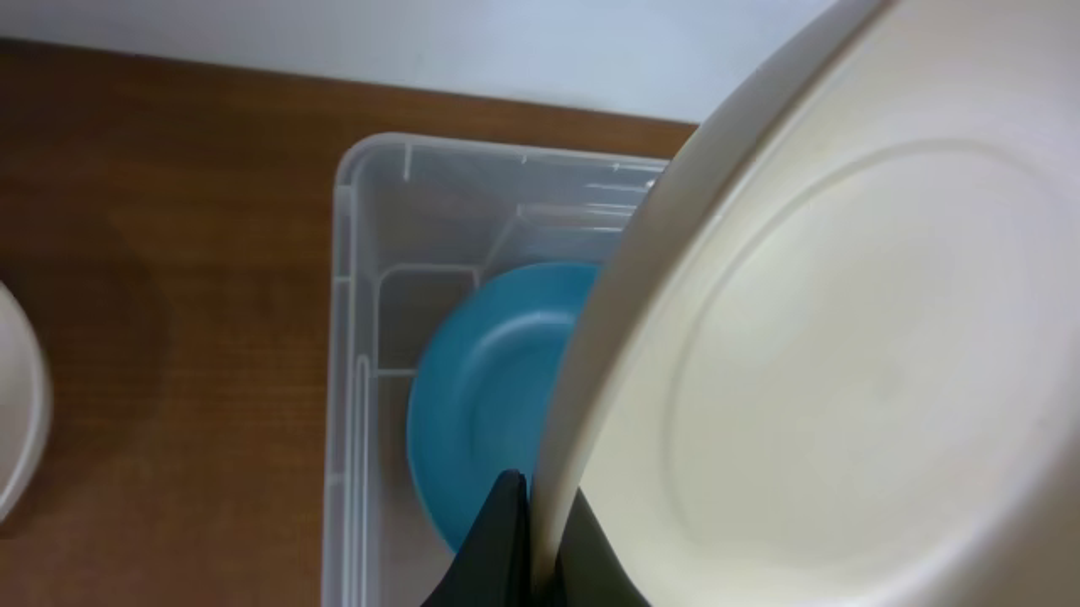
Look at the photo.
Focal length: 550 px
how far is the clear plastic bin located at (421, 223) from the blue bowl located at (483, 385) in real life roughly 10.9 cm
